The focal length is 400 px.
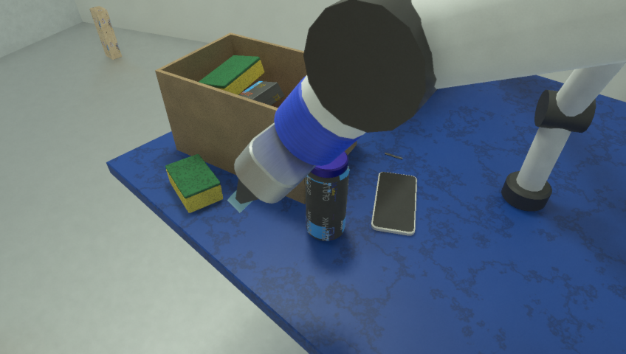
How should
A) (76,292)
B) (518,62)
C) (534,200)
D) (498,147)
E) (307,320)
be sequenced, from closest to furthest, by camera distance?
1. (518,62)
2. (307,320)
3. (534,200)
4. (498,147)
5. (76,292)

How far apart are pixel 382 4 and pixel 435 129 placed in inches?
26.12

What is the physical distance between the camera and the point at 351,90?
0.905ft

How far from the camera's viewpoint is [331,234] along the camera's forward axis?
60.7 cm

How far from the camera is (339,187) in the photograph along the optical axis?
1.805 feet

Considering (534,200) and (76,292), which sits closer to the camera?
(534,200)

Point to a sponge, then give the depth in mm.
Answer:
(235, 74), 734 mm

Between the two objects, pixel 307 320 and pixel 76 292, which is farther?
pixel 76 292

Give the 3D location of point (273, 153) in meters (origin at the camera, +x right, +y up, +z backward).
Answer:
(-0.033, 0.020, -0.339)

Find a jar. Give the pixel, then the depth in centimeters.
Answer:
[327, 199], 55.8 centimeters

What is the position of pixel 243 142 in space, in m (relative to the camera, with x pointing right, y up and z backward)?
(-0.117, 0.058, -0.676)

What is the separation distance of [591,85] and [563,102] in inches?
1.96

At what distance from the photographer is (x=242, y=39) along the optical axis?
2.640 ft

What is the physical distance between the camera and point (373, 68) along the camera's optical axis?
25.7 centimetres

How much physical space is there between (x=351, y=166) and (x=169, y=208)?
333 millimetres

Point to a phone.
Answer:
(395, 203)

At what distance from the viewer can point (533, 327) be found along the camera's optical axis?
20.24 inches

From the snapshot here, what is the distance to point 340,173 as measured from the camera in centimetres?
53.8

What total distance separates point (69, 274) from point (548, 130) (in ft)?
5.821

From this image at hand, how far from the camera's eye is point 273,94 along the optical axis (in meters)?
0.692
